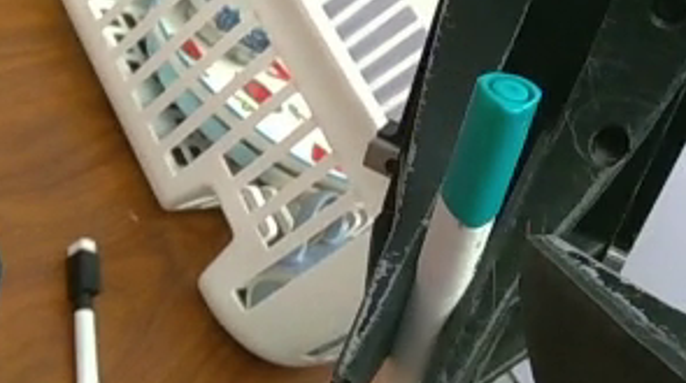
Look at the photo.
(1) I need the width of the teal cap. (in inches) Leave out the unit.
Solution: 0.5
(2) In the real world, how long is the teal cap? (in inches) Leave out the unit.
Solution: 1.2
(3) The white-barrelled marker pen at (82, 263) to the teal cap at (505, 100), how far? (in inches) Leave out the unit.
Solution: 12.7
